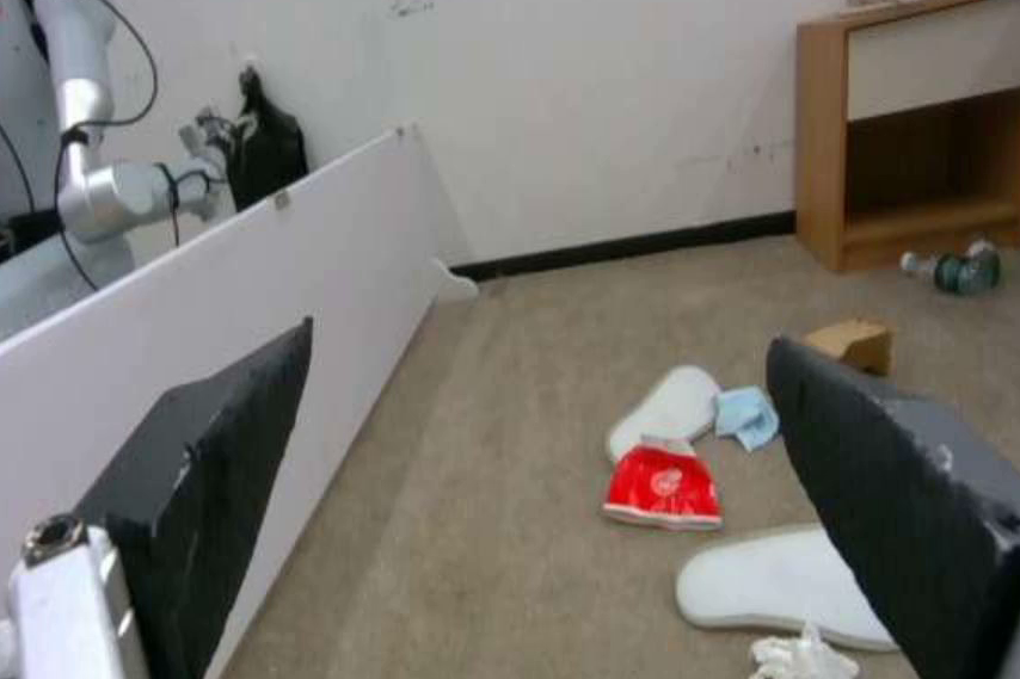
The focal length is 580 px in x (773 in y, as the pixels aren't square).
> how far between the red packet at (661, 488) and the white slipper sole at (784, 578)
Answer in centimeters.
~20.5 cm
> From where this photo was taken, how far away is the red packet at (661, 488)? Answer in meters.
~0.855 m
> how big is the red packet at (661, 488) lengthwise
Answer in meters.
~0.149 m
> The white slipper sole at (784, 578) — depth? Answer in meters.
~0.681 m
